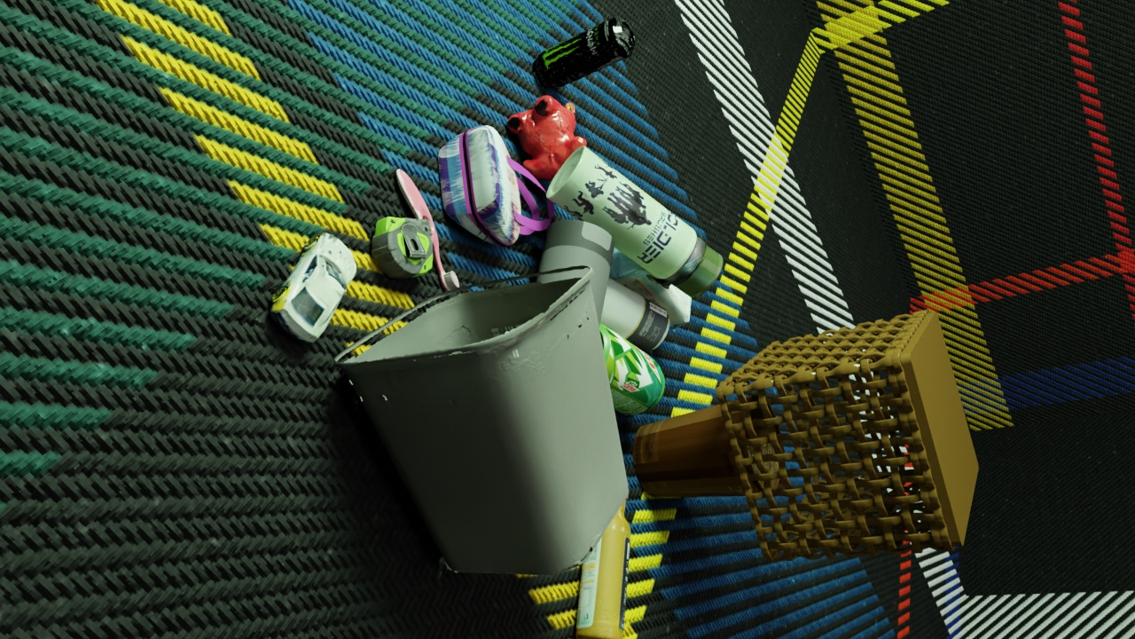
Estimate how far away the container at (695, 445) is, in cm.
108.4
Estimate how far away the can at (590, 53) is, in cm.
107.1
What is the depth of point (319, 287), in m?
0.67
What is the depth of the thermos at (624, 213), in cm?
99.3
